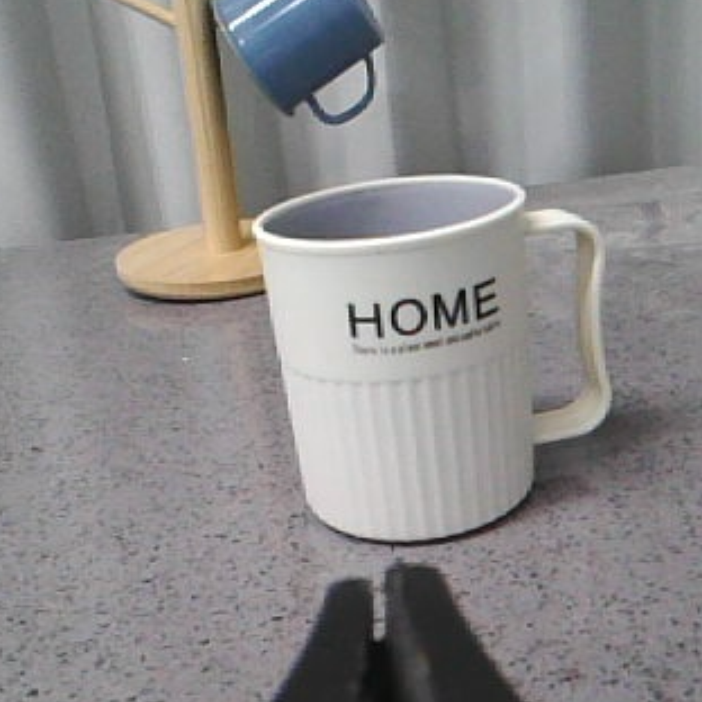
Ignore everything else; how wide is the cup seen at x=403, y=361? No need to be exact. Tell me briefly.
The cup seen at x=403, y=361 has a width of 4 inches.
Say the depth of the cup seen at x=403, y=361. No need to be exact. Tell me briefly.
Relative to the camera, the cup seen at x=403, y=361 sits at a depth of 12 inches.
